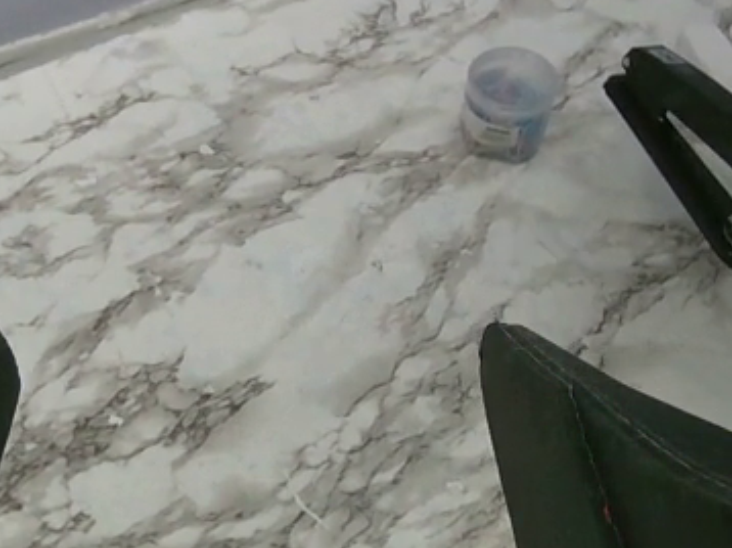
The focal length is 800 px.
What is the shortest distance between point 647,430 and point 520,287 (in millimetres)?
418

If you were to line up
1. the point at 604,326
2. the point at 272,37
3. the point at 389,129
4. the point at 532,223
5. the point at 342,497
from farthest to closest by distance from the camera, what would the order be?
1. the point at 272,37
2. the point at 389,129
3. the point at 532,223
4. the point at 604,326
5. the point at 342,497

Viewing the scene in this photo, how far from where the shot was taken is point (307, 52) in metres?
0.616

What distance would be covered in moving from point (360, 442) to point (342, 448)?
11 mm

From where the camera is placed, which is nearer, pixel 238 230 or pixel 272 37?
pixel 238 230

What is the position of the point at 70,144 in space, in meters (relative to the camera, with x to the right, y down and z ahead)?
(-0.213, -0.093, 0.556)

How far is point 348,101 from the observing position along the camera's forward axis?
58.9 centimetres

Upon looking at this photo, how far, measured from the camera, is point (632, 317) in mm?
502

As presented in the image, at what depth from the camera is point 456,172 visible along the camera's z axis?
0.557 metres

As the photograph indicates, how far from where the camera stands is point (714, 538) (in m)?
0.076

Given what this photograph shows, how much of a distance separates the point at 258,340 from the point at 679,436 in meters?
0.399

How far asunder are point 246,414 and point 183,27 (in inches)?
13.20

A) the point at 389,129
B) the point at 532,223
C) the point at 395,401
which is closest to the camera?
the point at 395,401

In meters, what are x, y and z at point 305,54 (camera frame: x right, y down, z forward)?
(-0.047, -0.170, 0.615)

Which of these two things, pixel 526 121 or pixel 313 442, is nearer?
pixel 313 442

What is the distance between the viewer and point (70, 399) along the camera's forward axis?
0.453m

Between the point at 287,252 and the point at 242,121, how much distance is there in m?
0.120

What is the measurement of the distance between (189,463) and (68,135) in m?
0.266

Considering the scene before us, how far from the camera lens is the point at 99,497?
0.425m

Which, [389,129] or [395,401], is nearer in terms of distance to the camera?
[395,401]

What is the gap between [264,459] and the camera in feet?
1.450

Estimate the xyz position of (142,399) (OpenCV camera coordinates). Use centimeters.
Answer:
(-13.0, 7.3, 45.6)

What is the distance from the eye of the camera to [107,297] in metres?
0.491
